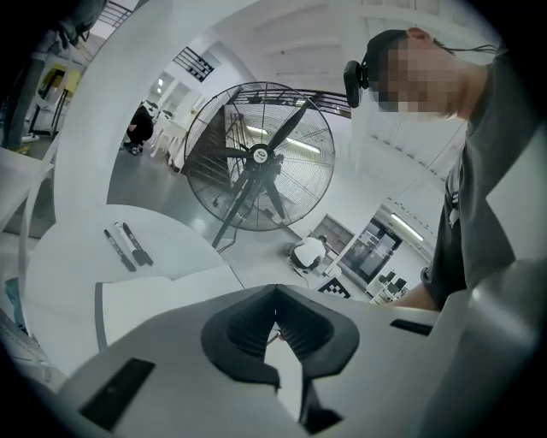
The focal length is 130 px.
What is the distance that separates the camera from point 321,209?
3.071 m

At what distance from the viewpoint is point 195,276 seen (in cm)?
27.4

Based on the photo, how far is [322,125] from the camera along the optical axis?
1.790 feet

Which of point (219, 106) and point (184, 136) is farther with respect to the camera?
point (184, 136)

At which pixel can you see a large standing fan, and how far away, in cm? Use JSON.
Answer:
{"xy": [256, 153], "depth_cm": 53.9}

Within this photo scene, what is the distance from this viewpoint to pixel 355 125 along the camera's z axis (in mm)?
1596

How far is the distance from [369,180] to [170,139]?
4768mm

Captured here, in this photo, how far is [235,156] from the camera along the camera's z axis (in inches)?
22.49

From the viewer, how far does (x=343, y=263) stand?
4.185m

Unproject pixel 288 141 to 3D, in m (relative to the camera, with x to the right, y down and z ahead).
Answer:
(0.078, -0.381, 0.578)

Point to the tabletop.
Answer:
[72,257]

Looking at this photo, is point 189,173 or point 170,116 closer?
point 189,173

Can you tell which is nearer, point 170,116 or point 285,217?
point 285,217

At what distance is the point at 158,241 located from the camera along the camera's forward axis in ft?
0.951

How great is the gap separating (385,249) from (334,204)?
3118mm

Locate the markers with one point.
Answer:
[126,245]

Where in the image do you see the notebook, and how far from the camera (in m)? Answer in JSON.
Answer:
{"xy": [162, 295], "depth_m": 0.181}

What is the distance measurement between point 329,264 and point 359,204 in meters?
1.588

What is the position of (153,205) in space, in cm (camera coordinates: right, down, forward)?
(-160.8, -17.9, 137.5)

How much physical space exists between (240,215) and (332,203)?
9.206 feet

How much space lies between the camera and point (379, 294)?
9.972 feet
